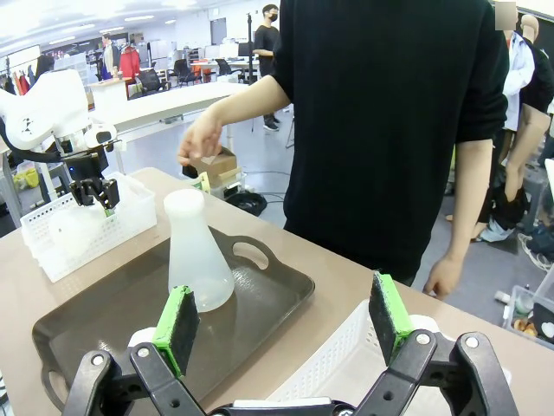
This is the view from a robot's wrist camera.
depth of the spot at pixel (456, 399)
7.8cm

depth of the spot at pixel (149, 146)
380.8cm

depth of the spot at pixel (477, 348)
7.7cm

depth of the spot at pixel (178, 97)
200.7cm

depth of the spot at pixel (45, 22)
380.0cm

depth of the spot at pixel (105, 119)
166.7cm

